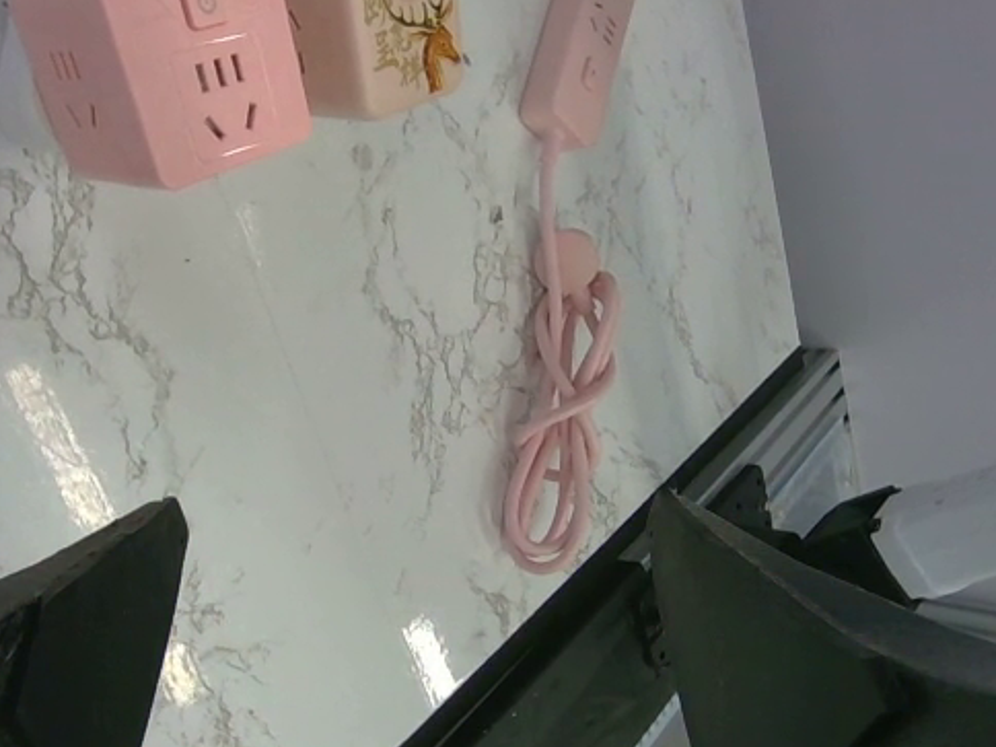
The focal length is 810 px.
Query: Looking across the image horizontally, which side of the pink socket block at (x=167, y=77) are the gripper fingers on?
Result: Right.
Query: Hey, if I nudge the gripper 0.09 meters forward, are the fingertips going to end up short of the pink socket block at (x=167, y=77)?
Result: Yes.
